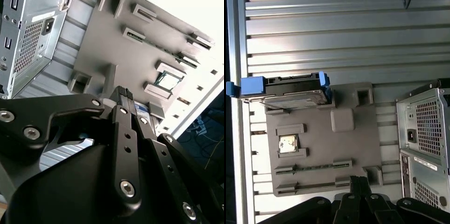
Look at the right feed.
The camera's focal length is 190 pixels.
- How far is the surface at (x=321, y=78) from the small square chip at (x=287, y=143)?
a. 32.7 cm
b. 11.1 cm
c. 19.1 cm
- c. 19.1 cm
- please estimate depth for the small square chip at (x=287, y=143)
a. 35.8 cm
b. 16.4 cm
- a. 35.8 cm
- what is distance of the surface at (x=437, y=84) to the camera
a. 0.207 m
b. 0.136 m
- a. 0.207 m
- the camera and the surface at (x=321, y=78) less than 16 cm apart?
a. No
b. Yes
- a. No
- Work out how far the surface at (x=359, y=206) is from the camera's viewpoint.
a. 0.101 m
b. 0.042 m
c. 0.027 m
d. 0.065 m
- a. 0.101 m
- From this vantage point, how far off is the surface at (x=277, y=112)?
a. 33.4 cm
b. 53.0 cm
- a. 33.4 cm
